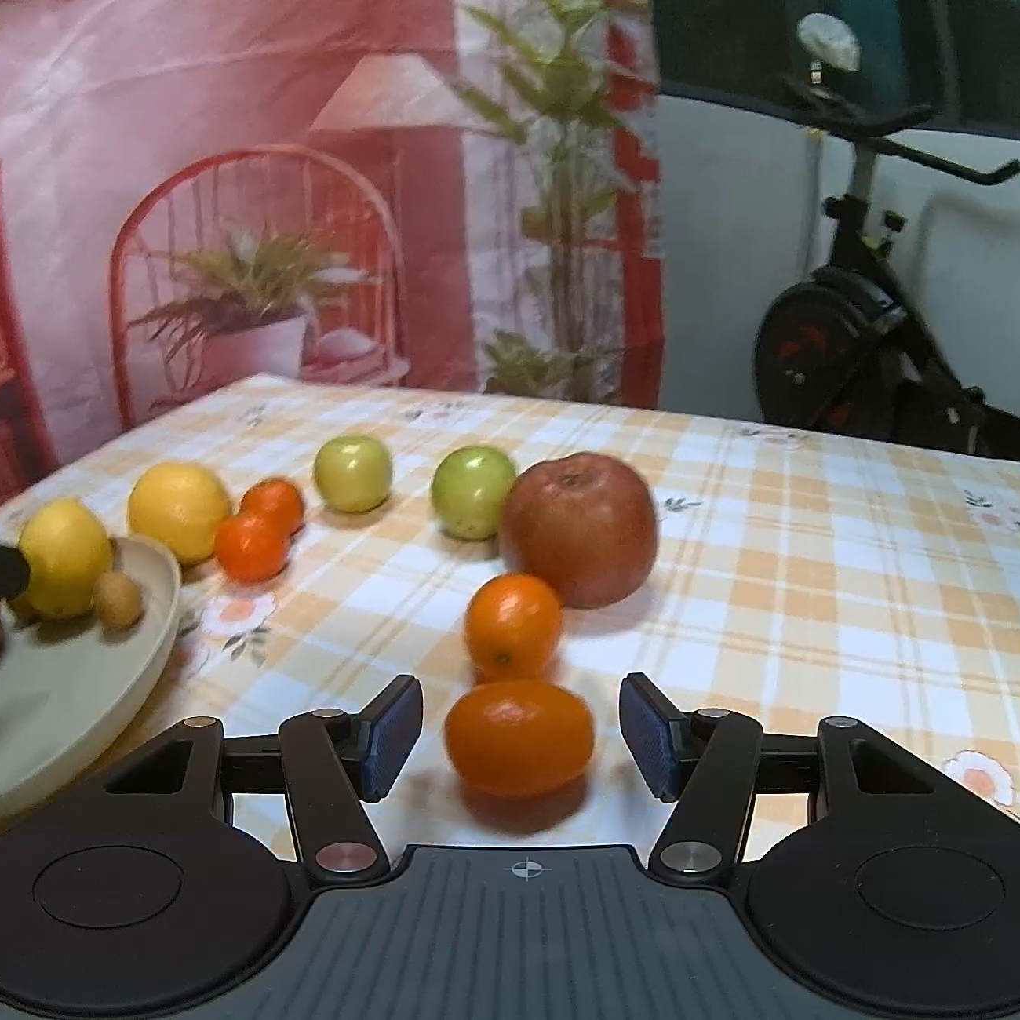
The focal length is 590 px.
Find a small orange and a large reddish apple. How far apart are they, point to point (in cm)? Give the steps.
Small orange: pixel (519, 737), depth ≈ 12.7 cm
Large reddish apple: pixel (580, 526), depth ≈ 21.7 cm
Gap across the image ≈ 5.6 cm
Depth gap = 21.7 - 12.7 = 9.0 cm
Straight-line distance = √(gap across the image² + depth gap²) = √(5.6² + 9.0²) = 10.6 cm
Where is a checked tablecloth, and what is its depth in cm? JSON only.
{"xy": [821, 597], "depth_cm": 23.5}
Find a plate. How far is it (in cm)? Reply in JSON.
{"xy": [78, 691], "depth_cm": 19.8}
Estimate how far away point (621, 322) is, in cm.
97.3
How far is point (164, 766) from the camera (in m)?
0.072
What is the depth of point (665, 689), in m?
0.199
